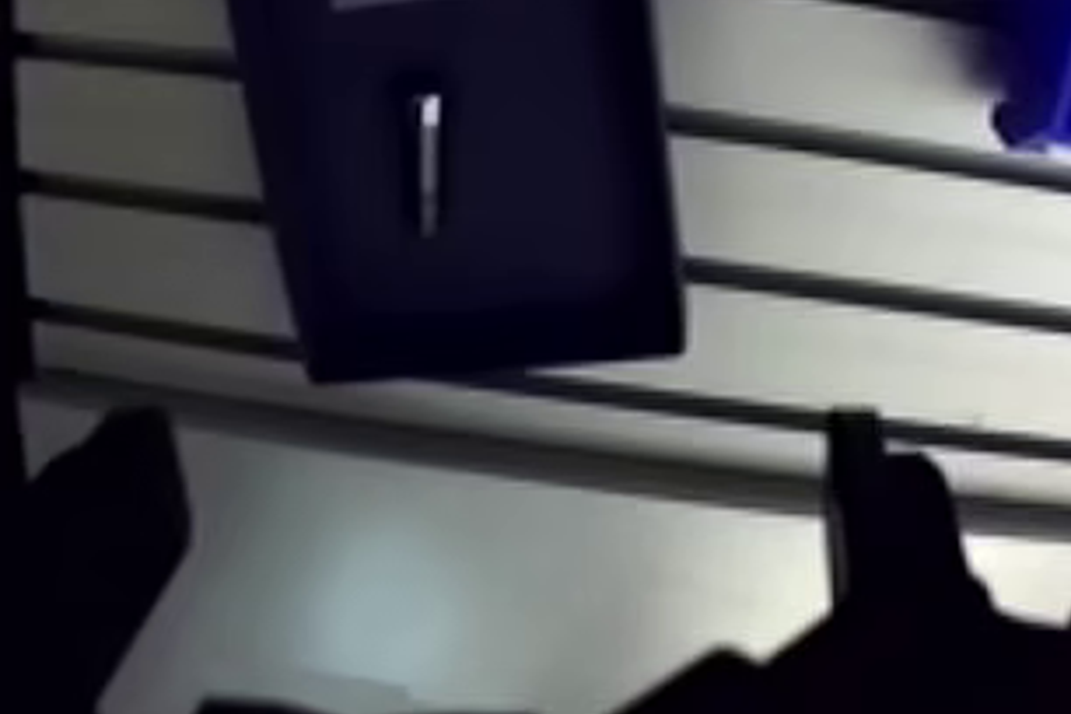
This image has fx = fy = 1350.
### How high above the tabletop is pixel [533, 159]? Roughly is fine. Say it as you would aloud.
Zero inches.

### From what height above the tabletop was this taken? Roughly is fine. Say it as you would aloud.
Sixteen inches.

